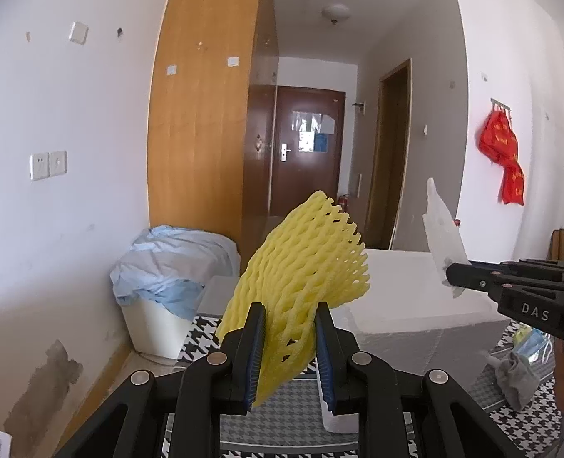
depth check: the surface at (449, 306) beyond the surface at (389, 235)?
no
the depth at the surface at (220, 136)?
approximately 1.29 metres
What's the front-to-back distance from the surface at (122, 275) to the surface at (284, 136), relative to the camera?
approximately 2.67 metres
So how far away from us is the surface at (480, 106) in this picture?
approximately 1.07 metres
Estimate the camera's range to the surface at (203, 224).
approximately 1.44 metres
